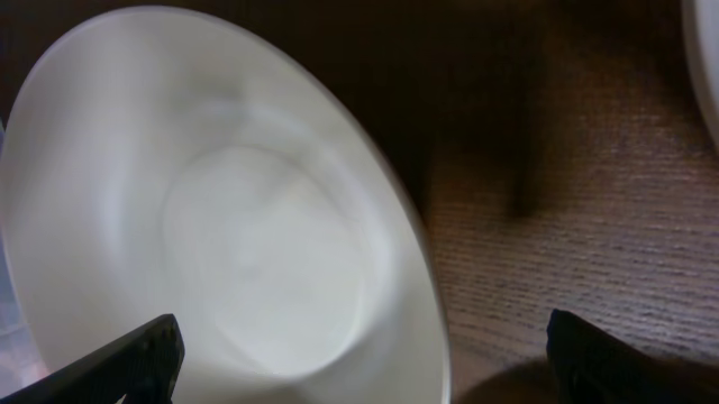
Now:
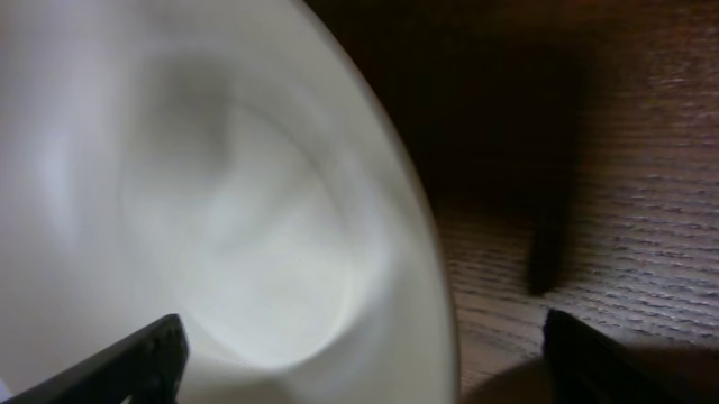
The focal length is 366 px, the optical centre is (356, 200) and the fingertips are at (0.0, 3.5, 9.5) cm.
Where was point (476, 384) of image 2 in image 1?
[467, 389]
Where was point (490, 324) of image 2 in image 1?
[478, 337]
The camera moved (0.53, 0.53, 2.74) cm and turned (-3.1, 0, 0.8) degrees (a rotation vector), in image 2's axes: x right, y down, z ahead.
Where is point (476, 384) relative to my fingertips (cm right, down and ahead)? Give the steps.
In image 1: (467, 389)
Lens distortion: small
With the camera's turn undone = (467, 389) rotated by (3.1, 0, -0.8) degrees = (467, 363)
Shift in y = 363 - 384 = -21 px
Pixels from centre = 363 - 200 = 163 px
Depth = (focal length * move down - pixels from centre * move ahead) / shift = (366 * 0.53 - 163 * 2.74) / (-21) = (193.98 - 446.62) / (-21) = -252.64 / (-21) = 12.0 cm
Right of the camera = (x - centre x) * depth / focal length = (476 - 356) * 12.0 / 366 = 3.9 cm
Down from the camera = (y - centre y) * depth / focal length = (384 - 200) * 12.0 / 366 = 6.0 cm
Offset = (right, down, depth) - fingertips = (3.9, 6.0, 12.0) - (0.0, 3.5, 9.5) = (3.9, 2.5, 2.5) cm
If I closed now, would that point be between the fingertips? no
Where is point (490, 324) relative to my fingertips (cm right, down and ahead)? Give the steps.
In image 1: (478, 337)
Lens distortion: small, but there's too little parallax to triangulate reliably
Depth by eye ≈ 11.6 cm
Right of the camera = (x - centre x) * depth / focal length = (490 - 356) * 11.6 / 366 = 4.2 cm
Down from the camera = (y - centre y) * depth / focal length = (324 - 200) * 11.6 / 366 = 3.9 cm
Offset = (right, down, depth) - fingertips = (4.2, 3.9, 11.6) - (0.0, 3.5, 9.5) = (4.2, 0.4, 2.1) cm
If I closed now, would that point be between the fingertips? no
